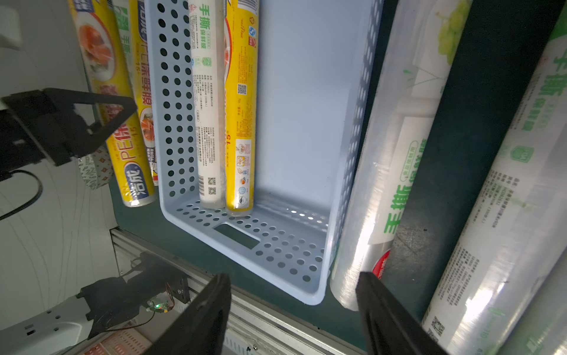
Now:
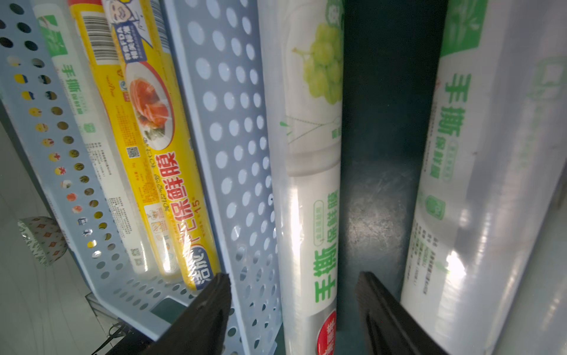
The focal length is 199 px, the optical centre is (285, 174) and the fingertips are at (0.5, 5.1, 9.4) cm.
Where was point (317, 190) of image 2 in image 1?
[417, 132]
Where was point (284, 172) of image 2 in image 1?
[392, 112]
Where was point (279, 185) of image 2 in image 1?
[382, 124]
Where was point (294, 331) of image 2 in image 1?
[352, 256]
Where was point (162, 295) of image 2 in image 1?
[220, 220]
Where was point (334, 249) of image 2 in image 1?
[409, 191]
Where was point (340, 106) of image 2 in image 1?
[450, 68]
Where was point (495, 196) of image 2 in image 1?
out of view
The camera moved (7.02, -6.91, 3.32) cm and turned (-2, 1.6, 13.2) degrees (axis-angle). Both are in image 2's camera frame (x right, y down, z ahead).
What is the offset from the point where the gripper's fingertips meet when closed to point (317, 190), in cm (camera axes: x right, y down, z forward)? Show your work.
Same point in image 1: (417, 132)
Lens distortion: small
With the camera's turn undone = (417, 132) rotated by (2, -1.6, -13.2) degrees = (397, 97)
Parallax in y = 97 - 190 = -93 px
Pixels from centre = 97 - 174 = -77 px
Depth = (focal length * move down - pixels from centre * move ahead) / parallax = (199 * (-6.91) - (-77) * 3.32) / (-93) = (-1375.09 - (-255.64)) / (-93) = -1119.45 / (-93) = 12.0 cm
Right of the camera = (x - centre x) * depth / focal length = (317 - 285) * 12.0 / 199 = 1.9 cm
Down from the camera = (y - centre y) * depth / focal length = (190 - 174) * 12.0 / 199 = 1.0 cm
Offset = (right, down, depth) - fingertips = (1.9, 1.0, 12.0) - (0.5, 5.1, 9.4) = (1.4, -4.1, 2.6) cm
Would the fingertips close on that exact spot? no
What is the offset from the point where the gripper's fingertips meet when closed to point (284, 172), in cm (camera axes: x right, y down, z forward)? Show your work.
Same point in image 1: (392, 112)
Lens distortion: small
With the camera's turn undone = (392, 112) rotated by (2, -1.6, -13.2) degrees = (369, 83)
Parallax in y = 83 - 172 = -89 px
Pixels from centre = 83 - 174 = -91 px
Depth = (focal length * move down - pixels from centre * move ahead) / parallax = (199 * (-6.91) - (-91) * 3.32) / (-89) = (-1375.09 - (-302.12)) / (-89) = -1072.97 / (-89) = 12.1 cm
Right of the camera = (x - centre x) * depth / focal length = (284 - 285) * 12.1 / 199 = -0.1 cm
Down from the camera = (y - centre y) * depth / focal length = (172 - 174) * 12.1 / 199 = -0.1 cm
Offset = (right, down, depth) - fingertips = (-0.1, -0.1, 12.1) - (0.5, 5.1, 9.4) = (-0.6, -5.2, 2.7) cm
Would the fingertips close on that exact spot? no
